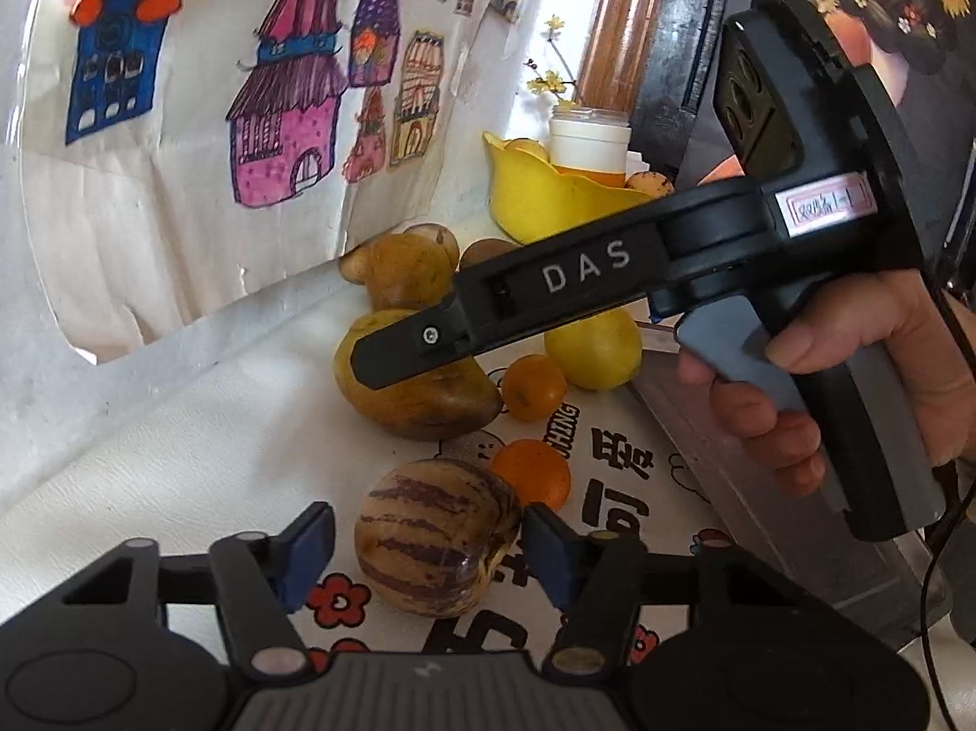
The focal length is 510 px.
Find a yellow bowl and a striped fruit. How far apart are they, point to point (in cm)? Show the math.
Yellow bowl: at (536, 201), depth ≈ 44.5 cm
Striped fruit: at (437, 525), depth ≈ 13.3 cm
Difference across the image ≈ 23.1 cm
Depth difference = 44.5 − 13.3 = 31.2 cm
Straight-line distance = √(difference across the image² + depth difference²) = √(23.1² + 31.2²) = 38.8 cm
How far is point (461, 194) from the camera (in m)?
0.496
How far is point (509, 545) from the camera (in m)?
0.145
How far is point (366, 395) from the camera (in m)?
0.205
